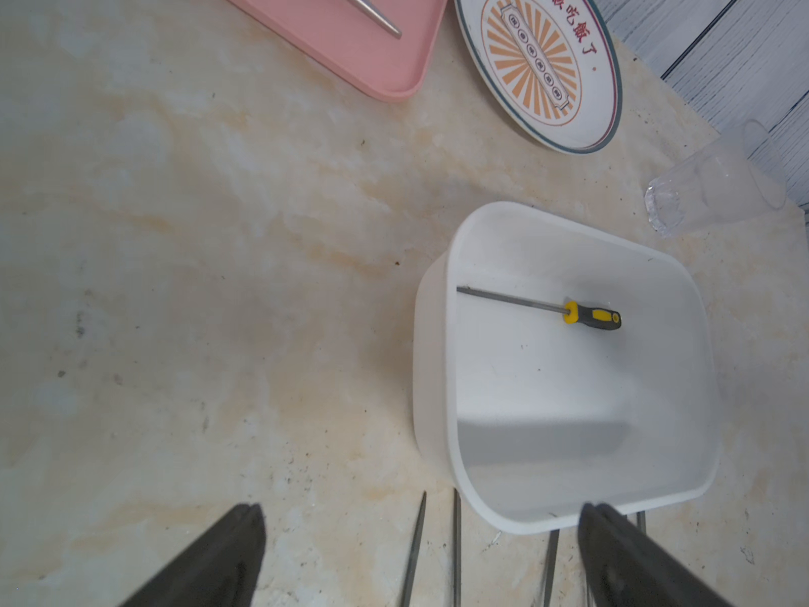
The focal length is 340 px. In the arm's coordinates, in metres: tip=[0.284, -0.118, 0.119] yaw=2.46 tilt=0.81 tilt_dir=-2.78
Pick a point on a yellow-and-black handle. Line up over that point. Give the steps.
Yellow-and-black handle: at (603, 319)
Where the gripper would land: (315, 449)
Error right in the picture ≈ 0.226 m
Error up in the picture ≈ 0.084 m
Picture right, in the arm's axes = (cos(yaw), sin(yaw)) = (cos(2.46), sin(2.46)) = (-0.777, 0.630)
Picture up, in the arm's axes = (-sin(yaw), cos(yaw)) = (-0.630, -0.777)
Move = error right × picture right + error up × picture up = 0.226 × (-0.777, 0.630) + 0.084 × (-0.630, -0.777) = (-0.229, 0.077) m
Goal = tip + move = (0.284, -0.118) + (-0.229, 0.077) = (0.055, -0.041) m
Distance to move = √((-0.229)² + 0.077²) = 0.242 m
Lined up before the move (within 0.02 m)? 0.242 ≥ 0.02, so no
